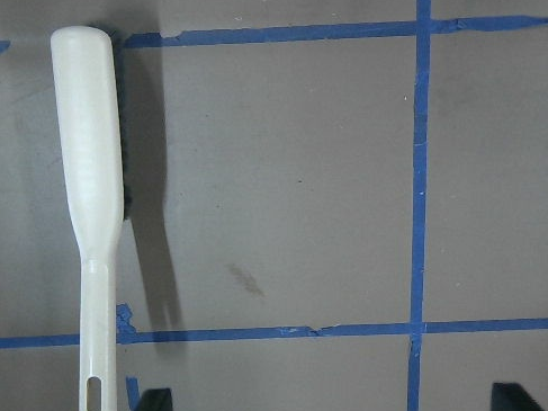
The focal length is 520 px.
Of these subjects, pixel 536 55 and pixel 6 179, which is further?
pixel 6 179

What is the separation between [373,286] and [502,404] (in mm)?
294

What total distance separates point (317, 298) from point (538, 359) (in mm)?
197

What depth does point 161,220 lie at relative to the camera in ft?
1.377

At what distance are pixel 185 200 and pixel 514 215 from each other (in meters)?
0.260

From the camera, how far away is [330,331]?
43.9cm

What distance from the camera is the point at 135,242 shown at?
425 millimetres

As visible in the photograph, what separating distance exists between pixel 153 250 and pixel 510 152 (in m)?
0.290

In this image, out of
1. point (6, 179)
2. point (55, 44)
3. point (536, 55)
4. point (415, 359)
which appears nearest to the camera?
point (55, 44)

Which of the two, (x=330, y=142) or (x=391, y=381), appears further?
(x=391, y=381)

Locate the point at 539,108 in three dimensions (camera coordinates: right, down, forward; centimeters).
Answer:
(19.8, -7.2, 38.5)

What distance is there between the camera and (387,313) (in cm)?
43.3

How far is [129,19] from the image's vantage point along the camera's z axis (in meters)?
0.381

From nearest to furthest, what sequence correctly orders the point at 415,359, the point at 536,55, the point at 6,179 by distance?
the point at 536,55
the point at 6,179
the point at 415,359

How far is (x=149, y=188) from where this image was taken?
16.27 inches

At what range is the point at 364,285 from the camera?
0.427 metres

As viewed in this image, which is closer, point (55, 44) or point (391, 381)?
point (55, 44)

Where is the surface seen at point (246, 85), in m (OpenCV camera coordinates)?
(-0.020, -0.089, 0.390)

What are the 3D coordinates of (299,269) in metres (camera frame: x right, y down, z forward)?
(0.021, 0.052, 0.426)

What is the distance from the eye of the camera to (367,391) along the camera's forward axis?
0.452 m

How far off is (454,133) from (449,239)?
8.4 centimetres

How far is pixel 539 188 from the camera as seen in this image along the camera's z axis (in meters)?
0.401

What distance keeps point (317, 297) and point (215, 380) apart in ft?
0.385
